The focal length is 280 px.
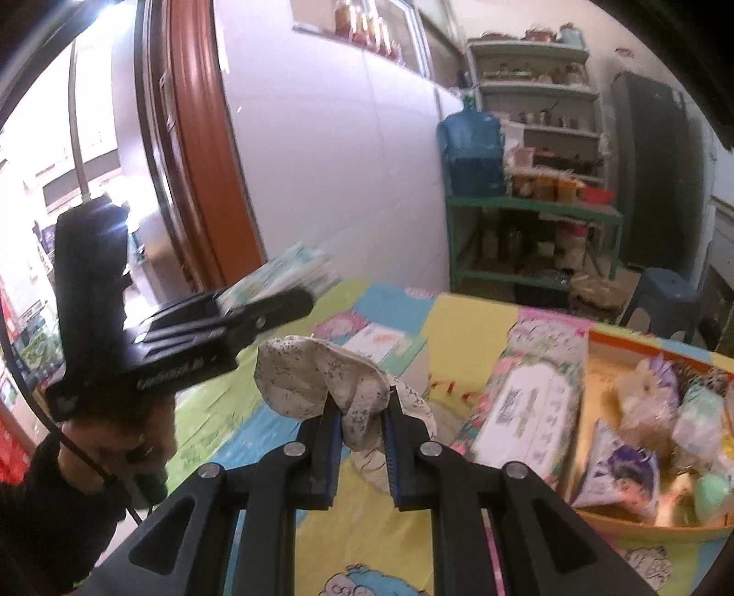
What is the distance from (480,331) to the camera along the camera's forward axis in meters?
0.355

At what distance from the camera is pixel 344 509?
0.633 feet

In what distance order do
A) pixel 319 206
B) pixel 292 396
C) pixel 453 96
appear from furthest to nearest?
pixel 453 96, pixel 319 206, pixel 292 396

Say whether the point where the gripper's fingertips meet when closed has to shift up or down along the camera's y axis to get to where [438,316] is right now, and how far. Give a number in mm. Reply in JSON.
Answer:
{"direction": "up", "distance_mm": 42}

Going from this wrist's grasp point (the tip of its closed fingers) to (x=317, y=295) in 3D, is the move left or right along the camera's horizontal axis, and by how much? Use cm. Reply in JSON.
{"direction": "left", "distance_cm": 3.0}

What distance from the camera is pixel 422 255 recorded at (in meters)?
1.015

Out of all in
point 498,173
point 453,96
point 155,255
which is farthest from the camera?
point 453,96

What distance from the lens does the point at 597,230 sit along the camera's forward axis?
1601mm

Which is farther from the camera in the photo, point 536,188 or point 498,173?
point 498,173

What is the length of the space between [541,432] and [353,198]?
605mm

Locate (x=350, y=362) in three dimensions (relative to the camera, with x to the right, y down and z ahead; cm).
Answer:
(-0.5, 1.5, 10.2)

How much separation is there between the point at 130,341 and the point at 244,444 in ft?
0.629

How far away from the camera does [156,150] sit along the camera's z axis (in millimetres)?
313

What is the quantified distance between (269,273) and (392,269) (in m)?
0.674

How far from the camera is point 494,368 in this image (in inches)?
9.00

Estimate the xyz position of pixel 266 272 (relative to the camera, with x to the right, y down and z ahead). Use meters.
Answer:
(-0.067, -0.033, 0.186)

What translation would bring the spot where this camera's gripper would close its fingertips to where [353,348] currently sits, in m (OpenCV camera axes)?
(-0.011, -0.010, 0.131)

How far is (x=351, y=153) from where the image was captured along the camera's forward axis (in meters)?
0.579

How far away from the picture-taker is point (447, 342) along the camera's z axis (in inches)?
13.68

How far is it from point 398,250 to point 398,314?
18.66 inches

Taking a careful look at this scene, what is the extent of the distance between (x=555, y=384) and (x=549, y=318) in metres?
0.204

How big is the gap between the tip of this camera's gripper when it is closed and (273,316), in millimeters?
70

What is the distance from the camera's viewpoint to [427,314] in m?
0.409

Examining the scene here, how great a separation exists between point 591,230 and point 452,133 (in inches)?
63.60

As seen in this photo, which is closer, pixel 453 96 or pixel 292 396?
pixel 292 396

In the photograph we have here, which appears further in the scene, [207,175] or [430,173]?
[430,173]

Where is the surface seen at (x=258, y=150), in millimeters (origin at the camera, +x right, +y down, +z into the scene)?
(-176, -283, 385)
